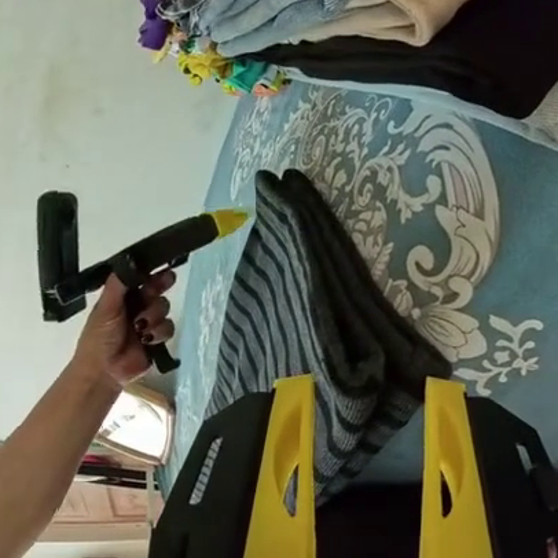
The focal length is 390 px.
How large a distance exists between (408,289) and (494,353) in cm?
6.9

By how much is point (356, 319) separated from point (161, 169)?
3.575 ft

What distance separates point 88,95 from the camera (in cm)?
100.8

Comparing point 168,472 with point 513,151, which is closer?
point 513,151

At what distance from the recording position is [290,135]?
0.55 metres

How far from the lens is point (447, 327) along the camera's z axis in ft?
0.72

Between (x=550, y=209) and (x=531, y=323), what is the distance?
0.235 ft

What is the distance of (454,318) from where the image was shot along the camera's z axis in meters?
0.22

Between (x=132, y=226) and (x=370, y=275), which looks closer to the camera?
(x=370, y=275)

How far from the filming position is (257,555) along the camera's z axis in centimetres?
5.9

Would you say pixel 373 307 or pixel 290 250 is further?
pixel 290 250

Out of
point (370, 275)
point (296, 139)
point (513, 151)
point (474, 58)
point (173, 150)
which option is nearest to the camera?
point (474, 58)

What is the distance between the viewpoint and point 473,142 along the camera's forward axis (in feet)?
0.67

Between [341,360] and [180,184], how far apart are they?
1.11m

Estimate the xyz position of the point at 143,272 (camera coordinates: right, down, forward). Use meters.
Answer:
(-0.119, -0.010, 0.344)

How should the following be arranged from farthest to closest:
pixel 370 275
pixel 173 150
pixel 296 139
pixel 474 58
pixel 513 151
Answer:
pixel 173 150 → pixel 296 139 → pixel 370 275 → pixel 513 151 → pixel 474 58

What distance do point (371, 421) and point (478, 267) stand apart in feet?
0.38

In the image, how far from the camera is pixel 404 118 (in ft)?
0.91

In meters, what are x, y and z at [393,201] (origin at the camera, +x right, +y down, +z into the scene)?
(0.077, -0.057, 0.268)

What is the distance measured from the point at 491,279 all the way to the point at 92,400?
36.7cm

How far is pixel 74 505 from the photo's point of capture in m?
2.08

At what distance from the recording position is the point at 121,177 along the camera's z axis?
116.5 centimetres

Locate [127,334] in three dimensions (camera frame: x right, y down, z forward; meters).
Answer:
(-0.145, 0.045, 0.359)
